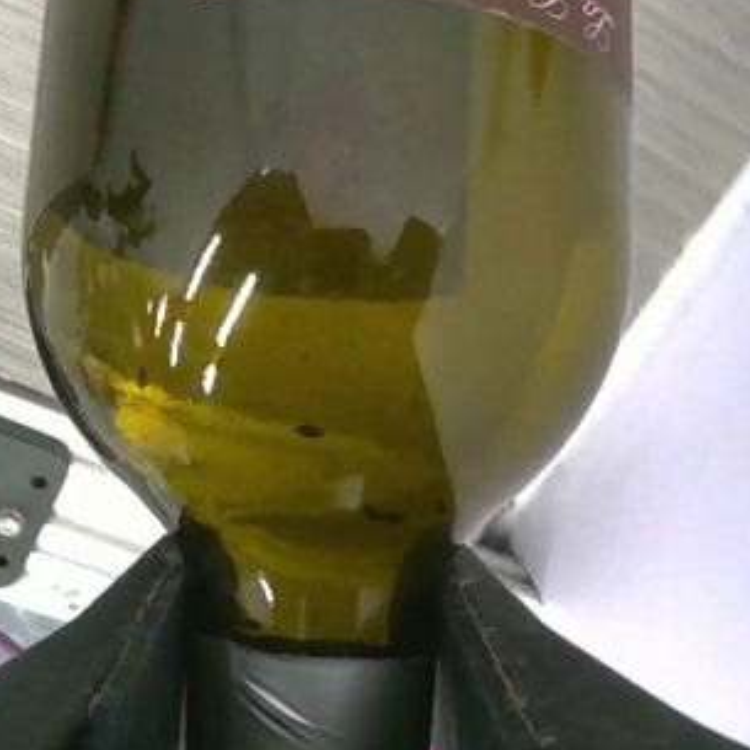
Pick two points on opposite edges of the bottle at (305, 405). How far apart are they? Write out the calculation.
Real size ≈ 5.8 cm
Endpoints: (67, 405), (584, 405)
Size in the image = 584 − 67 = 517 px
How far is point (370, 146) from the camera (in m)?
0.101
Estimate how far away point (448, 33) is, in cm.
10.2
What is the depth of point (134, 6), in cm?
10.7
